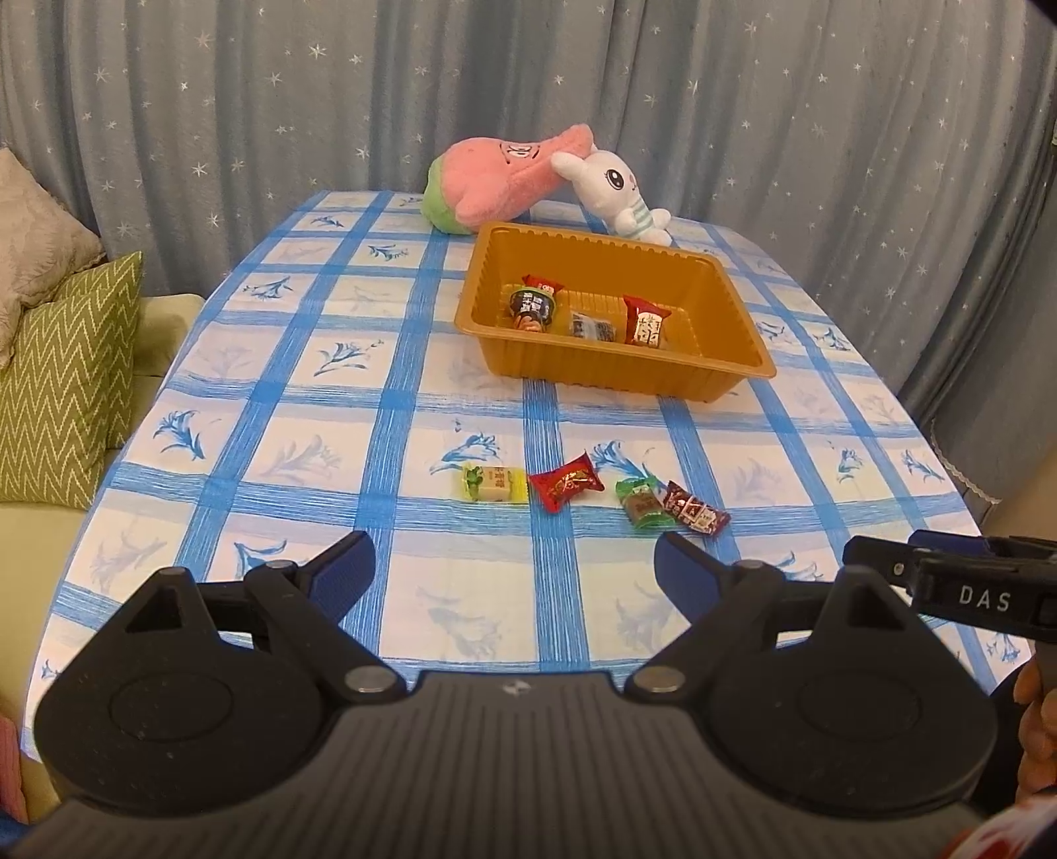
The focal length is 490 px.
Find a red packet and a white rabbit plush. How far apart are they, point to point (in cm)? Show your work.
Red packet: pixel (570, 478), depth ≈ 33.3 cm
White rabbit plush: pixel (603, 183), depth ≈ 57.3 cm
Difference across the image ≈ 34.9 cm
Depth difference = 57.3 - 33.3 = 24.0 cm
Distance = √(difference across the image² + depth difference²) = √(34.9² + 24.0²) = 42.4 cm
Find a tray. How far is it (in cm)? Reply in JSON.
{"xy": [692, 359], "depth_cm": 37.9}
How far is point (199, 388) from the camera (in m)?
0.374
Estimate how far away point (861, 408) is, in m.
0.465
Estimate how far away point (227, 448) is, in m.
0.333
